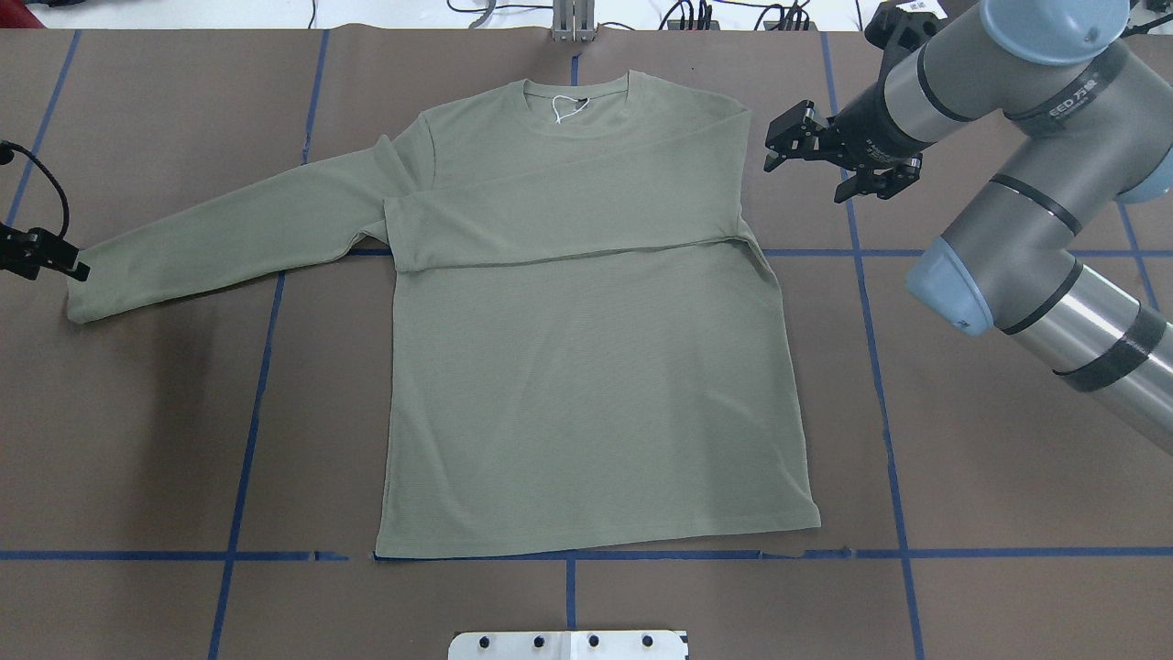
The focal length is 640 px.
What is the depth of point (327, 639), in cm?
71.9
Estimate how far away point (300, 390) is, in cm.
82.5
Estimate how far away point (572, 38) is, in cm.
102.4
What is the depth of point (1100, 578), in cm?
76.1
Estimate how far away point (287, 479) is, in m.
0.79
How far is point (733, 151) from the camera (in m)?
0.94
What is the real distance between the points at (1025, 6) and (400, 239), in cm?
71.8
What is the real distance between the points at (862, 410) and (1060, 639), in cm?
32.7
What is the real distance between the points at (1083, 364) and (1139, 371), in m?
0.03
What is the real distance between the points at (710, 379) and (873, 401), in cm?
21.1
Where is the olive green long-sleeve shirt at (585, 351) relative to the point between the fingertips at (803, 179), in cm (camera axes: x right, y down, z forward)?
-24.6, 19.8, 13.0
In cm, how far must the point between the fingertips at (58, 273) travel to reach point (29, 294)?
6.5
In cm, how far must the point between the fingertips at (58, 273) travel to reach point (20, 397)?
16.4
